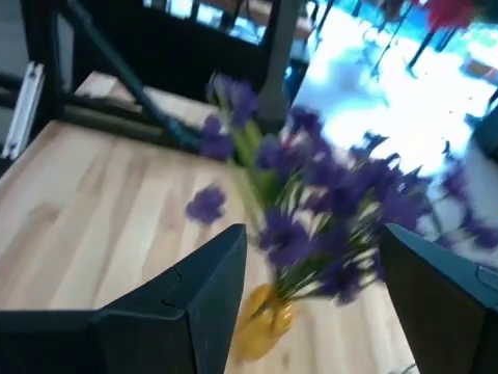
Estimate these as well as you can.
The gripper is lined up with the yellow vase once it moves 2 inches to the left and 9 inches down.
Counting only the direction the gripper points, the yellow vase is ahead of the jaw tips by 9 inches.
